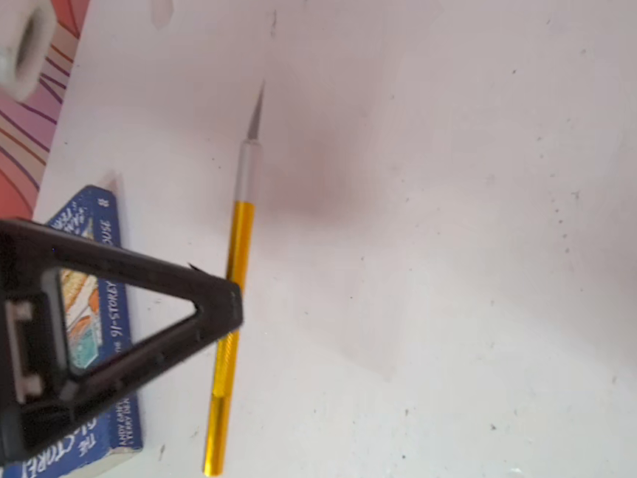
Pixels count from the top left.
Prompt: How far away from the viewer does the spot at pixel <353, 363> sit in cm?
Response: 22.7

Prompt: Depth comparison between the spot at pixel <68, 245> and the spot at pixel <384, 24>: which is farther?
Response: spot at pixel <384, 24>

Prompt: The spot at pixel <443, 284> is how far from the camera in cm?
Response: 20.8

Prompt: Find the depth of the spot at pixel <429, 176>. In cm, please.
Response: 22.3

